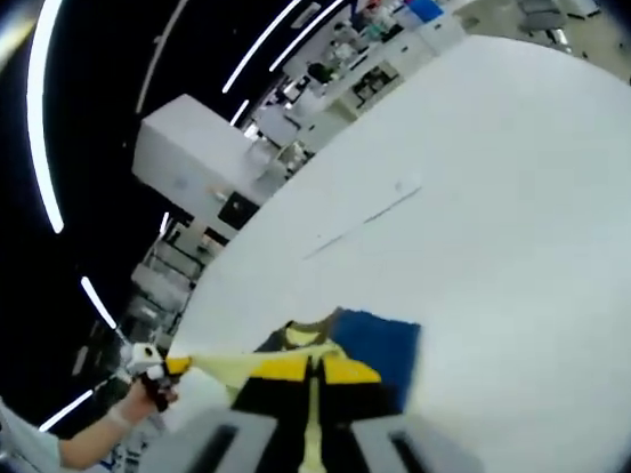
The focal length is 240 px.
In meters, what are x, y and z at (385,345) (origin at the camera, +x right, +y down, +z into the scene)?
(0.073, 0.113, 0.223)

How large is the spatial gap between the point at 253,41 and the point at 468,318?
5.291 meters

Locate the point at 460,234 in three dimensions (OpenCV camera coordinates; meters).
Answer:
(0.163, -0.003, 0.235)

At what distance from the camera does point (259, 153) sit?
8.204 feet

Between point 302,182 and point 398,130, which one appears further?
point 302,182

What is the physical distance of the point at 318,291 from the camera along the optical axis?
0.395 m

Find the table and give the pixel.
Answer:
[527,234]

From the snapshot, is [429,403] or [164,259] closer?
[429,403]

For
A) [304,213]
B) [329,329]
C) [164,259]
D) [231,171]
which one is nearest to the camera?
[329,329]

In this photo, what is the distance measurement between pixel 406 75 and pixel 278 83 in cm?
488.0

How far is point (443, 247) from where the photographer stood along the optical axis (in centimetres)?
24.7

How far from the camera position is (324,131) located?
2151 mm

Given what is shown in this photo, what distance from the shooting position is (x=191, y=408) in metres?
0.514

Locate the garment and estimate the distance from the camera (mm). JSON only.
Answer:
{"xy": [394, 351], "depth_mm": 211}

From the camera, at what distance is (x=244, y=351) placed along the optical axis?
0.475 meters

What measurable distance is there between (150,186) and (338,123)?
2.797 meters

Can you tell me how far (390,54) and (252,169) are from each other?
2131 mm

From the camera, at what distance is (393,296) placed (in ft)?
0.876

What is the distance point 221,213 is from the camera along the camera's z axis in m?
2.728
